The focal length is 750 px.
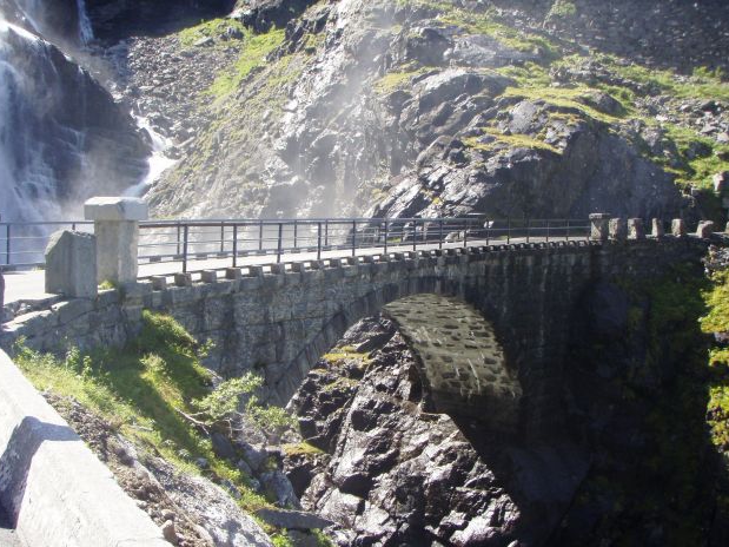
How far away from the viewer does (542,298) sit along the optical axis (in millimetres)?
24326

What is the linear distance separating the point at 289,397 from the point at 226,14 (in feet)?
209

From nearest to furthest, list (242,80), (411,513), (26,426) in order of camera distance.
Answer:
(26,426) < (411,513) < (242,80)

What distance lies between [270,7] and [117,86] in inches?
574

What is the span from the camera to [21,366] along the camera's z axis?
22.1 feet

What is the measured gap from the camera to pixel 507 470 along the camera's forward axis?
23604 millimetres

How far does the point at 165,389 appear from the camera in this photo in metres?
9.13

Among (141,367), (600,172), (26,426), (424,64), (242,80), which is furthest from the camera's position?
(242,80)

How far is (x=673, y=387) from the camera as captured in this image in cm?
2409

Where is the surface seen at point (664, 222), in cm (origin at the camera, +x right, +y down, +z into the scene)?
(1260, -215, 3147)

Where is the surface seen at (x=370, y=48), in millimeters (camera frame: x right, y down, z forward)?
(321, -12234, 40845)

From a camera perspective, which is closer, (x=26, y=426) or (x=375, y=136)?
(x=26, y=426)

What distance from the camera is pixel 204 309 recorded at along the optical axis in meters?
11.7

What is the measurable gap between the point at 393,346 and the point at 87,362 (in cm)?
1957

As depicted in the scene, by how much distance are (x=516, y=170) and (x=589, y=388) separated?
9247mm

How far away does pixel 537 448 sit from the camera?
2458cm

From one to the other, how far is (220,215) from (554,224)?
19.3m

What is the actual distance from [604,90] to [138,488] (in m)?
37.9

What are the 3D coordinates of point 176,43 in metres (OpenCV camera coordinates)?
(-16.46, -20.11, 65.40)

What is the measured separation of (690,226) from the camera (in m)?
31.3

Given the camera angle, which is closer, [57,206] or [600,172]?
[600,172]

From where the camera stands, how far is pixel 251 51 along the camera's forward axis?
6217 centimetres

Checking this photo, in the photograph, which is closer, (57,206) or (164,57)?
(57,206)
